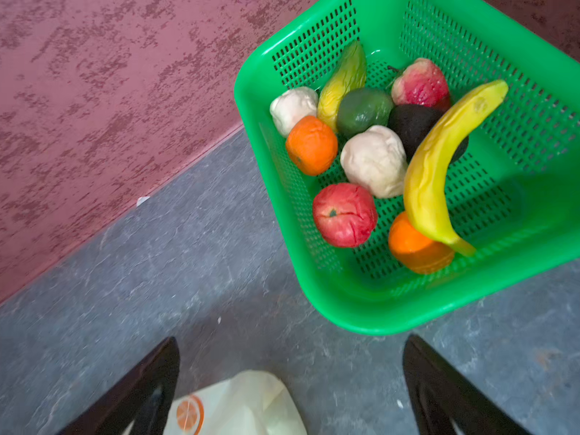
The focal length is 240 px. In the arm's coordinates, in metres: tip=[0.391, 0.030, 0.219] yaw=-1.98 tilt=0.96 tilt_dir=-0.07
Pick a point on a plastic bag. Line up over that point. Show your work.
Plastic bag: pixel (247, 405)
Where the gripper would land: (365, 334)
Offset right in the picture: about -0.146 m
Offset up in the picture: about -0.072 m
Picture right, in the arm's axes = (cos(yaw), sin(yaw)) = (cos(-1.98), sin(-1.98)) = (-0.398, -0.917)
Picture up, in the arm's axes = (-sin(yaw), cos(yaw)) = (0.917, -0.398)
Move = offset right * picture right + offset up * picture up = -0.146 * (-0.398, -0.917) + (-0.072) * (0.917, -0.398) = (-0.008, 0.163) m
Goal = tip + move = (0.391, 0.030) + (-0.008, 0.163) = (0.383, 0.193) m
Length of the move = sqrt((-0.008)^2 + 0.163^2) = 0.163 m
Already lined up (within 0.02 m)? 0.163 >= 0.02, so no
